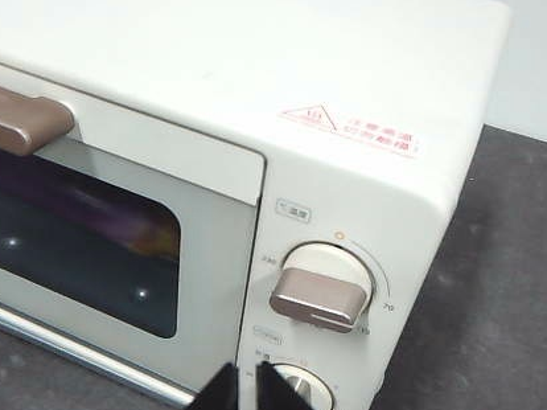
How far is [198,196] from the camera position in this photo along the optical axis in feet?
0.751

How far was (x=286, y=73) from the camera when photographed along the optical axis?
240mm

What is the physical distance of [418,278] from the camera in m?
0.208

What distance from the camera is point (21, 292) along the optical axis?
32.6 cm

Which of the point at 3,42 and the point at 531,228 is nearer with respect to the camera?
the point at 3,42

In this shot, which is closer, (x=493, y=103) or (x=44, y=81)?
(x=44, y=81)

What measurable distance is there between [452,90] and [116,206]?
0.147 meters

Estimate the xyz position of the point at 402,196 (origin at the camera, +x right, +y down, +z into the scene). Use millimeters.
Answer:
(41, -3, 194)

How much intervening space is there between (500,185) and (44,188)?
44.1 centimetres

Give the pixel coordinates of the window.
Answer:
(126, 228)

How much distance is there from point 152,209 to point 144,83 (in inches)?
2.08

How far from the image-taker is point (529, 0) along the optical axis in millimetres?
585

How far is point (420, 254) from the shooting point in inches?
7.97

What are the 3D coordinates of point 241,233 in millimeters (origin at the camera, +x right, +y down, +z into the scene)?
(-13, 11, 232)

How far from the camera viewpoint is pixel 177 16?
0.269m

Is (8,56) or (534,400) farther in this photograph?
(534,400)

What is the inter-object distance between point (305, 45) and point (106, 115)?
93 mm

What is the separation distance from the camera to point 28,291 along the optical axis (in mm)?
322
